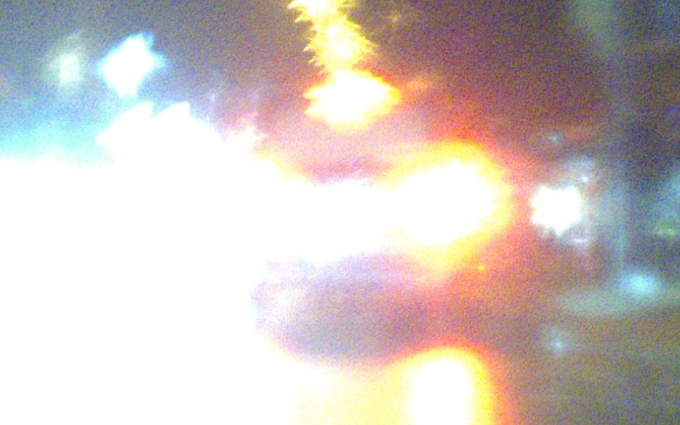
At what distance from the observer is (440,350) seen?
77.3 ft

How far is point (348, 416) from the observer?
2346 cm

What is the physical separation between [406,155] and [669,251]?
442 centimetres

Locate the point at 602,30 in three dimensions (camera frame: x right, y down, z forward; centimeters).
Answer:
(238, -164, 2628)

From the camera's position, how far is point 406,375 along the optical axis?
23.6 meters

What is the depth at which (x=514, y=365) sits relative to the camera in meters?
30.9

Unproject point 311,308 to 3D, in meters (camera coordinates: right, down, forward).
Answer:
(-0.23, 0.77, 23.56)

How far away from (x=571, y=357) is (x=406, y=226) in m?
8.02

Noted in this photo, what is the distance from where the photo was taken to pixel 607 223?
3017 centimetres

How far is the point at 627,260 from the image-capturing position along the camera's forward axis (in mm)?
30396

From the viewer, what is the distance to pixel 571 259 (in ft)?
102

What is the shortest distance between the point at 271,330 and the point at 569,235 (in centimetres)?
802

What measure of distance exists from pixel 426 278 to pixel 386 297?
0.36m

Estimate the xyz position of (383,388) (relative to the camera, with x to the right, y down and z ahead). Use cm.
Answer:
(35, 141, 2350)

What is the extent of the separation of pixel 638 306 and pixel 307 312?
3.31 metres

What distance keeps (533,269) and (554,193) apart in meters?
0.83

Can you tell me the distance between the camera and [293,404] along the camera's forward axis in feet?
77.5

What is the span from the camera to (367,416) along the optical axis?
23.5m
